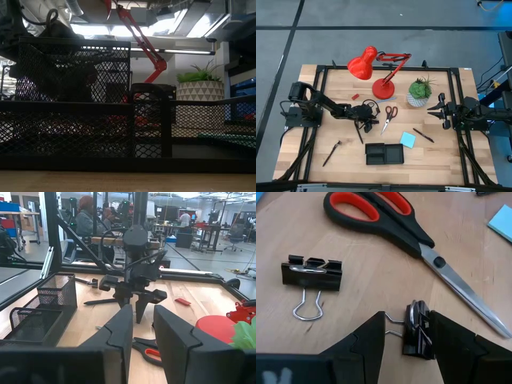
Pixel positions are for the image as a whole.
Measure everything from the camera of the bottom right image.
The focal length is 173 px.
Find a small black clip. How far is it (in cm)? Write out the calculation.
Position in the image: (417, 332)
Opposite edges: (418, 301), (418, 357)
Size in the image = 357 − 301 = 56 px
Physical size ≈ 3.7 cm
Depth = focal length × physical size ÷ size in the image = 173 × 3.7 ÷ 56 = 11.4 cm
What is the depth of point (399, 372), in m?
0.101
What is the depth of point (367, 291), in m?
0.120
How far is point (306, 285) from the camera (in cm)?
10.3
